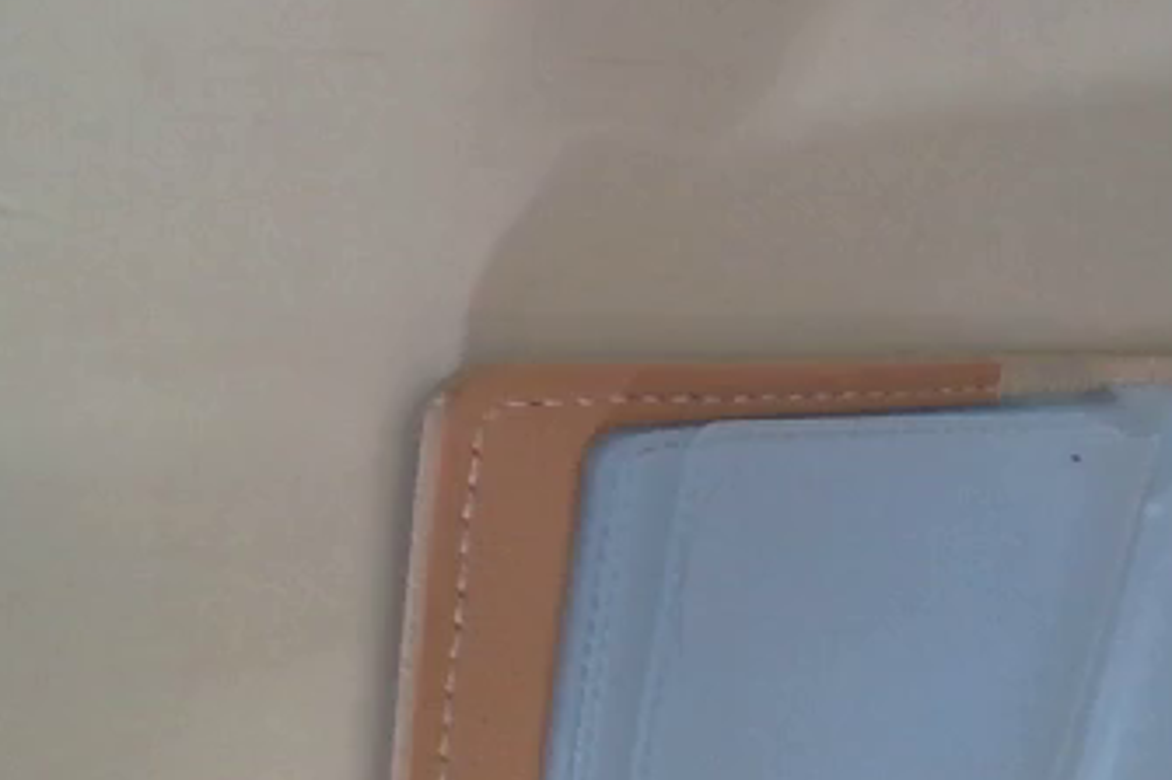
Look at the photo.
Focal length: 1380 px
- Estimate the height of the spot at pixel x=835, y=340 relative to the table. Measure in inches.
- 0.0 inches
